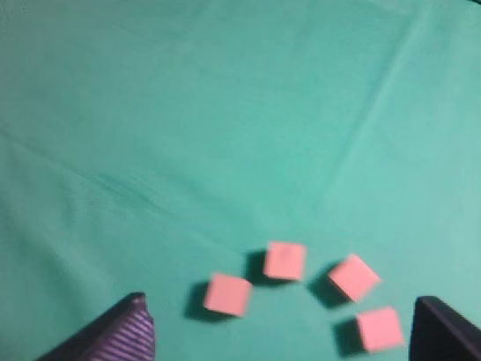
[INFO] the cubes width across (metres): 0.033
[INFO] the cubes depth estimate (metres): 0.371
